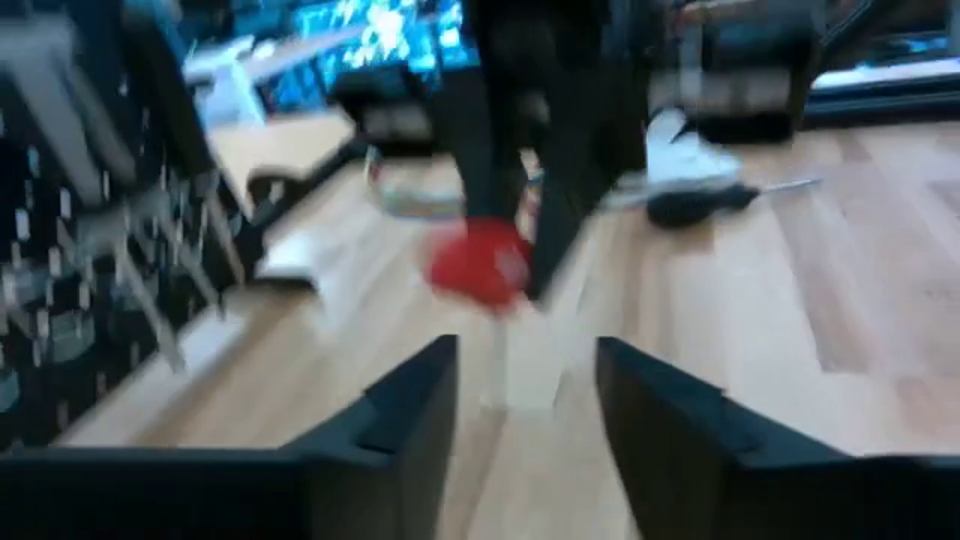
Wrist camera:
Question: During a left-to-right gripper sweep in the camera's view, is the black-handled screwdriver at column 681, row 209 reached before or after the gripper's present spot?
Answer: after

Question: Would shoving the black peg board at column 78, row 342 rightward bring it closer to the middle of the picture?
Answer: yes

